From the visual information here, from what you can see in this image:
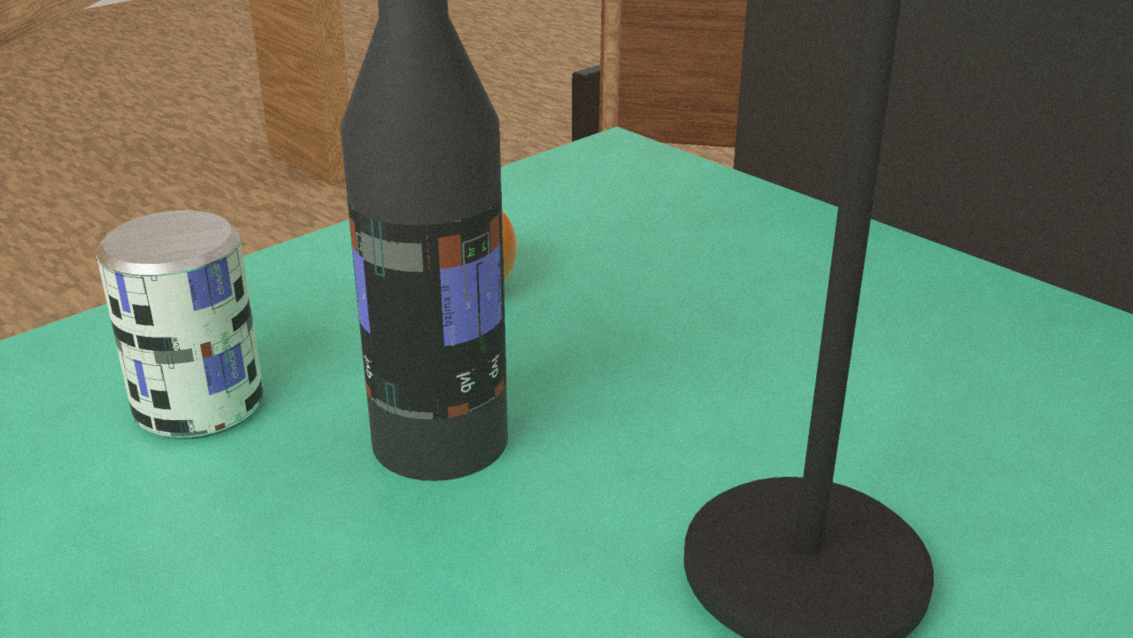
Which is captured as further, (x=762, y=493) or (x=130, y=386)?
(x=130, y=386)

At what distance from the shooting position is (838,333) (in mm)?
481

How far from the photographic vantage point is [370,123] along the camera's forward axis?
525mm

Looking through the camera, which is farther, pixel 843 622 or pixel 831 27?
pixel 831 27

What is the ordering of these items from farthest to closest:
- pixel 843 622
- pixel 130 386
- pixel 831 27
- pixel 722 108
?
pixel 722 108, pixel 831 27, pixel 130 386, pixel 843 622

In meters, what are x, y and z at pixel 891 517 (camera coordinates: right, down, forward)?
(0.159, 0.096, 0.562)

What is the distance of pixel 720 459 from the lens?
632 mm

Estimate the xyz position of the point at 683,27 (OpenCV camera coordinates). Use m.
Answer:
(0.196, -0.487, 1.928)

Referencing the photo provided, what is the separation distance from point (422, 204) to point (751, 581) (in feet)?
0.751

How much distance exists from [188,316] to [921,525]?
0.394 m

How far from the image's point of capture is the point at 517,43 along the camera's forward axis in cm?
444.3

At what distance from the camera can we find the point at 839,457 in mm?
633

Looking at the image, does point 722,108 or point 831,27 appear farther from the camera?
point 722,108

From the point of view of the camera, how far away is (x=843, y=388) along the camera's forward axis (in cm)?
49.5

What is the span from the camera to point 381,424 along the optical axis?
0.609 metres

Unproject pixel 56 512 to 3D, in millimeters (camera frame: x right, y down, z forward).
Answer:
(-261, 99, 591)

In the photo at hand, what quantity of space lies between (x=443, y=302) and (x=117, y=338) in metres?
0.195

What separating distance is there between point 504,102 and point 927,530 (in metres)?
3.410

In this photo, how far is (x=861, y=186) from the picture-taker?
17.78 inches

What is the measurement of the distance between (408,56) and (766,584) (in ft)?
0.940

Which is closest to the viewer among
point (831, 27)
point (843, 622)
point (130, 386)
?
point (843, 622)

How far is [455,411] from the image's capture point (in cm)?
59.5

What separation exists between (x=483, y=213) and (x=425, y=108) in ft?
0.199
